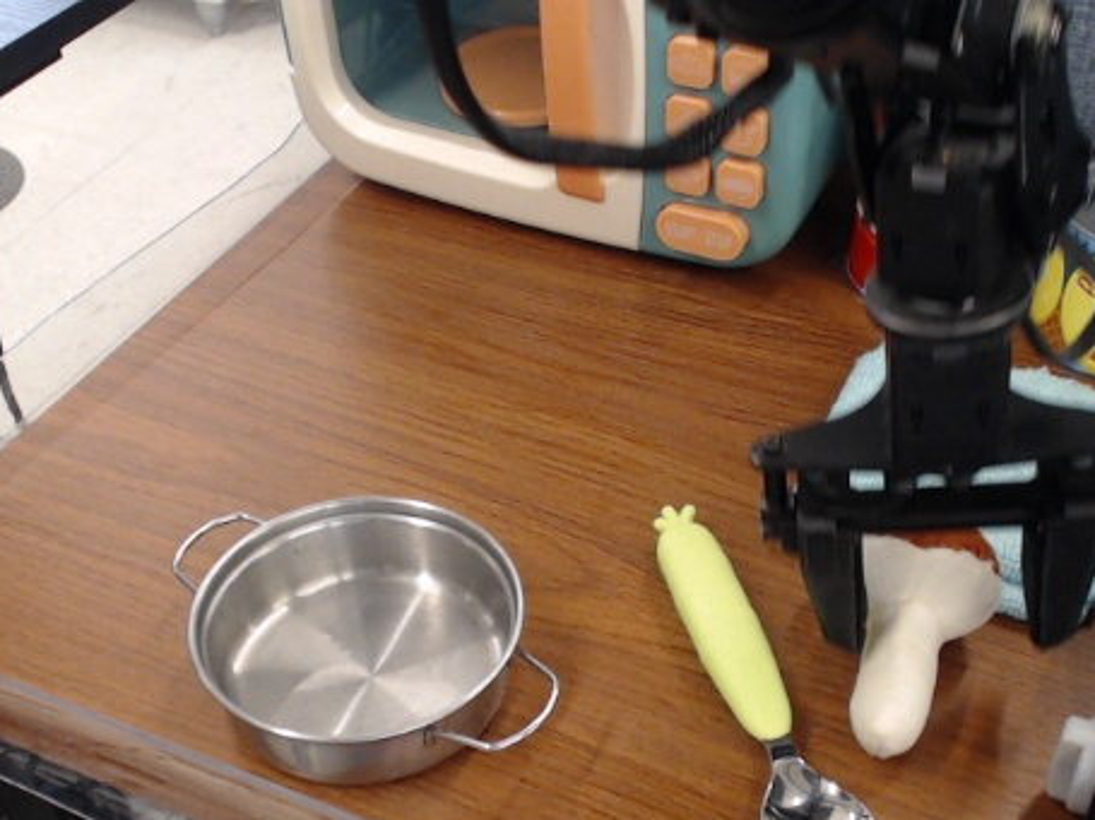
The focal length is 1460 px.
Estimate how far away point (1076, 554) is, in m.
0.395
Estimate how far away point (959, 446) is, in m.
0.380
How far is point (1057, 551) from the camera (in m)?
0.395
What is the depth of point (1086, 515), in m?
0.387
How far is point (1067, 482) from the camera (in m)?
0.392
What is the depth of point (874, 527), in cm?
40.7
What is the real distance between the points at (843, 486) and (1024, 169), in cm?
11.1
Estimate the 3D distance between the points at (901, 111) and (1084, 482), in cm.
11.0
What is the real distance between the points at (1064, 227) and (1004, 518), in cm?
8.3
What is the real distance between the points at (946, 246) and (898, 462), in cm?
6.3
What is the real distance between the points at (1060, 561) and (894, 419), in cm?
6.1
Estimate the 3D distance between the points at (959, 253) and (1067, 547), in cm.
9.4
